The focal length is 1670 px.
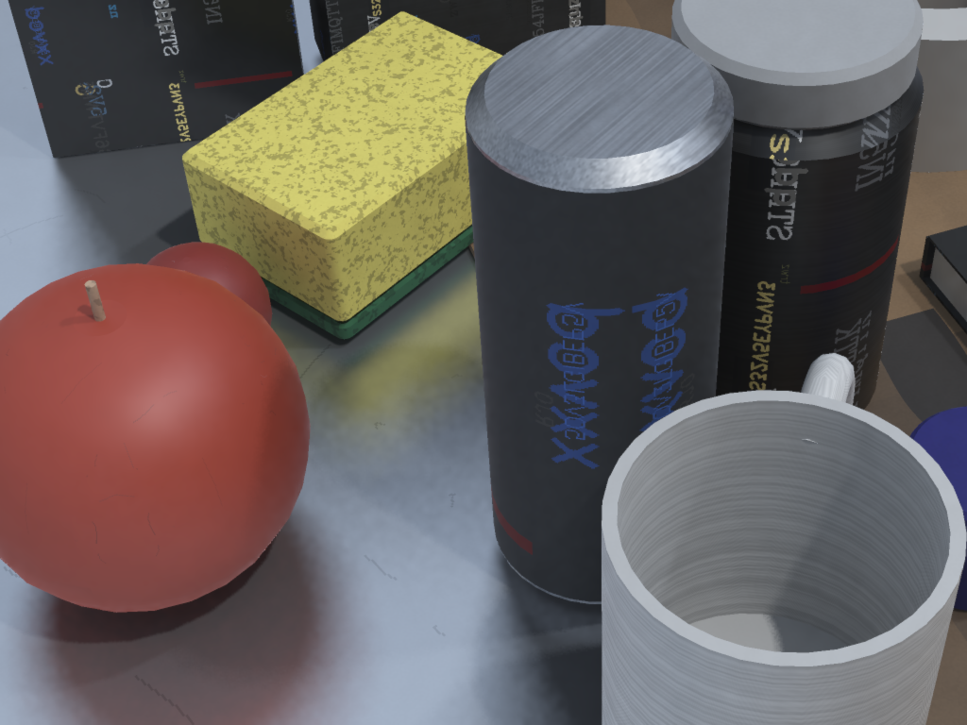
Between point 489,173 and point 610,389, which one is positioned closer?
point 489,173

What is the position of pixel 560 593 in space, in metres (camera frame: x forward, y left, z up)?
(0.399, -0.018, -0.055)

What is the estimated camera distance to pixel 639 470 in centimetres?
33.9

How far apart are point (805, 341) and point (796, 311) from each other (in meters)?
0.011

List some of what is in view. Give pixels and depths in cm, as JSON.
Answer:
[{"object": "sponge", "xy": [348, 175], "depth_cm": 46.5}, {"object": "can", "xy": [591, 273], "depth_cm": 32.6}]

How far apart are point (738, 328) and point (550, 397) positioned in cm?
7.1

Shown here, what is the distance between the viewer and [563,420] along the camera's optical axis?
1.170 feet

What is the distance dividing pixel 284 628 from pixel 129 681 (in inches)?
1.52

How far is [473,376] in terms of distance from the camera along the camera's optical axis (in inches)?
18.34

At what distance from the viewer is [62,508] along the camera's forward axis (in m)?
0.363

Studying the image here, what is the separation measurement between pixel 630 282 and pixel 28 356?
0.451 ft

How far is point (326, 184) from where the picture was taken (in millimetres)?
462

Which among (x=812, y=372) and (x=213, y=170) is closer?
(x=812, y=372)

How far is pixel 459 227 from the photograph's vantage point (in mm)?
493

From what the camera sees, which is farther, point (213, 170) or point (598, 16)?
point (598, 16)

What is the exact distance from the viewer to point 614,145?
31.4 centimetres

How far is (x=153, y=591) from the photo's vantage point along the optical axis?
380 millimetres

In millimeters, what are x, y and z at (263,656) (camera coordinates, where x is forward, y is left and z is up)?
(401, 53, -71)
